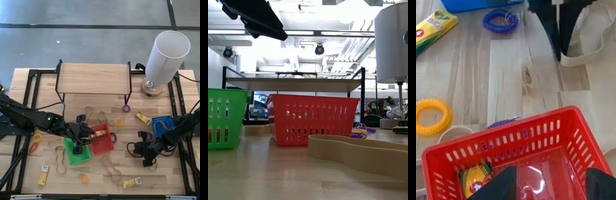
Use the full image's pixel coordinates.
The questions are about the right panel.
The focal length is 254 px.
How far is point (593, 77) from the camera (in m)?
0.335
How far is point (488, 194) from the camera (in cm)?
7.9
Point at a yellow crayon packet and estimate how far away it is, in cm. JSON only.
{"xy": [426, 32], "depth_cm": 36.4}
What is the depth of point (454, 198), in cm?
24.7
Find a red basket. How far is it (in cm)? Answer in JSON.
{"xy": [546, 191], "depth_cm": 26.3}
